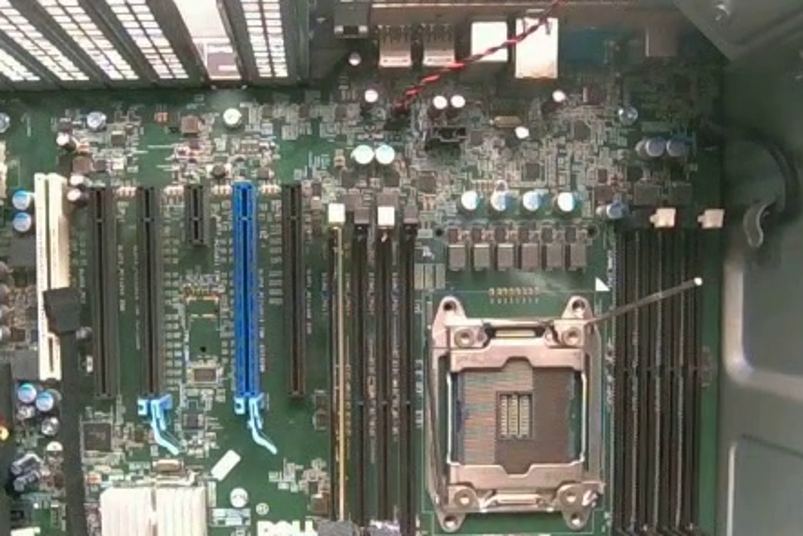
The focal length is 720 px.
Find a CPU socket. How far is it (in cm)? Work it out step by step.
Position in the image: (515, 384)
Edge pixels: (513, 321), (515, 514)
Span in the image = √((515 - 513)² + (514 - 321)²) = 193 px
Real span ≈ 8.4 cm
Distance from the camera = focal length × real span / span in the image = 720 × 8.4 / 193 = 31.3 cm
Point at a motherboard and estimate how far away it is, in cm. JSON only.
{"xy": [422, 320], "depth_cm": 31.3}
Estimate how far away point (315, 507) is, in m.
0.316
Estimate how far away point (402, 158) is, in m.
0.310
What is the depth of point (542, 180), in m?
0.311
